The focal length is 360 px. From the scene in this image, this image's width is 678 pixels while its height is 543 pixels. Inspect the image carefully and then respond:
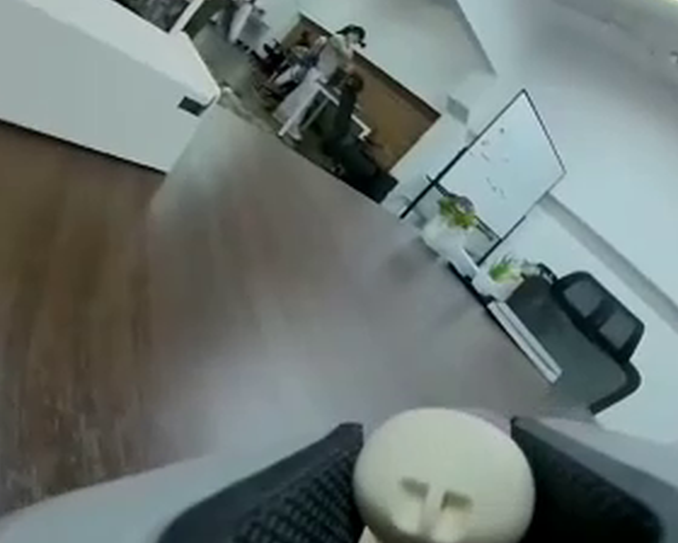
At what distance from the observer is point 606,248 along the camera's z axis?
8.439 feet

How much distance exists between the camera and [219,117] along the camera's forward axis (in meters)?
0.50

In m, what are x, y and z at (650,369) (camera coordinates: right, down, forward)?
(2.369, 0.835, 2.172)

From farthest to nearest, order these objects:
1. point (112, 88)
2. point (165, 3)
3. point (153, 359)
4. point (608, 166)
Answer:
point (165, 3) → point (608, 166) → point (112, 88) → point (153, 359)

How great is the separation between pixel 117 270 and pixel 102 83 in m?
0.12

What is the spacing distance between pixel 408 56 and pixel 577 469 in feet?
16.42

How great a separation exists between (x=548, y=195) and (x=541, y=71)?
144.1 cm

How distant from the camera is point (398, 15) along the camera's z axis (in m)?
4.38

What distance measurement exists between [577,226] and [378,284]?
311.7 centimetres

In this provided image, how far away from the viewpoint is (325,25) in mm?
5238

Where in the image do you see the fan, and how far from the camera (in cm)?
(441, 486), 7.5 cm

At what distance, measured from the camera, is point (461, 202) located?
0.82 meters

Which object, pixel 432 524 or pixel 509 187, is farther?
pixel 509 187

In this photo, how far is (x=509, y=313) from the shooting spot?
769 mm

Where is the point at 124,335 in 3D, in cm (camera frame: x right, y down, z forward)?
(-10.4, 3.1, 17.3)

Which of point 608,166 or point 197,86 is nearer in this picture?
point 197,86

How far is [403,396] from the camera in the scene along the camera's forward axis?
288mm

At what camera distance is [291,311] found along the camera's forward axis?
28.4 centimetres
